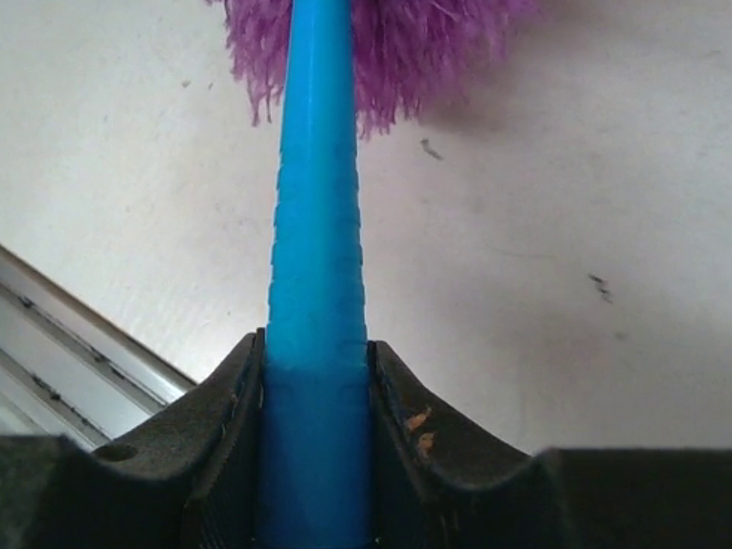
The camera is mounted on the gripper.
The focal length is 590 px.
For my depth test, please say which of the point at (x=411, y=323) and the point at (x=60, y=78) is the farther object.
point at (x=60, y=78)
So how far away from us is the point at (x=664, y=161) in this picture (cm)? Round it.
21
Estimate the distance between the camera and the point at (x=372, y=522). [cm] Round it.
10
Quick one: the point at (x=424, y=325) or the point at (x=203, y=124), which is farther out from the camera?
point at (x=203, y=124)
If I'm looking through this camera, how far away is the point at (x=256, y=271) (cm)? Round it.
26
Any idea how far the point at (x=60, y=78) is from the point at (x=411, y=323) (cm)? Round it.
24
